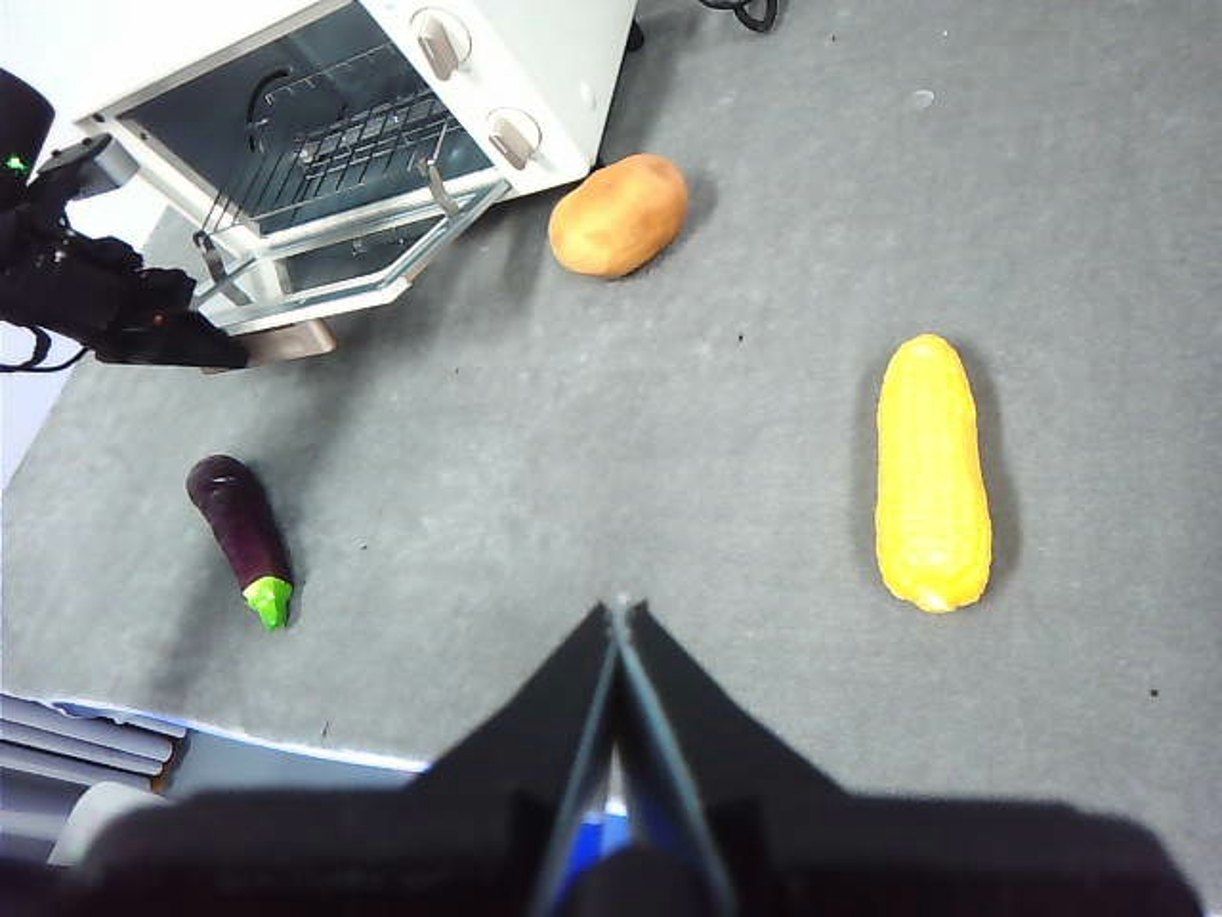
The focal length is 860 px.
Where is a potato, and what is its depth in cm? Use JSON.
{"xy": [625, 211], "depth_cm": 52.1}
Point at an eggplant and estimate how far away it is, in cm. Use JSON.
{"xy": [226, 491], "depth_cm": 60.1}
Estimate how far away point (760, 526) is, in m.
0.431
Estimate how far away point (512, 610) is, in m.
0.480
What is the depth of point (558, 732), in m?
0.089
